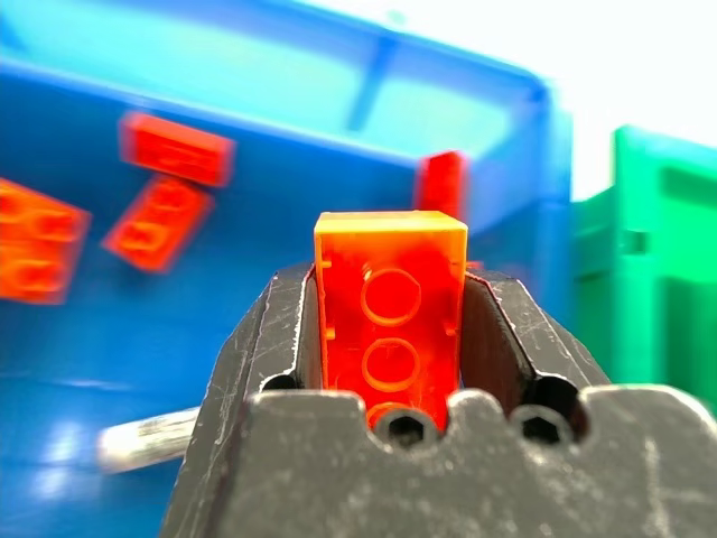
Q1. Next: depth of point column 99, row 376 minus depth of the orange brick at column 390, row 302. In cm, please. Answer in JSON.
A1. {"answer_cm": 6.4}

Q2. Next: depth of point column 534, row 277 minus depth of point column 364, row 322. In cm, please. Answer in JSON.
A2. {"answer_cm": 2.7}

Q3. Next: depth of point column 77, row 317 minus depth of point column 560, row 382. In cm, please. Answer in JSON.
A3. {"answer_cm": 10.0}

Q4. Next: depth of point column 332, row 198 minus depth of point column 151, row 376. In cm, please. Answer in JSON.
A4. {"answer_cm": 3.4}

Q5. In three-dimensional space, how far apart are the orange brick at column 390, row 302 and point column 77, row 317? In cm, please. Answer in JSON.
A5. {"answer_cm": 12.9}

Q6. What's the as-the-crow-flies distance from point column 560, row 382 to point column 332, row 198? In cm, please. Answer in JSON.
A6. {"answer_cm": 14.9}

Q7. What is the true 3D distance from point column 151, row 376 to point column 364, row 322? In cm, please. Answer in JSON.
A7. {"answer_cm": 10.7}

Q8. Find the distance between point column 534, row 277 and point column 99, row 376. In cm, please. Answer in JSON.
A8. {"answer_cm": 15.2}

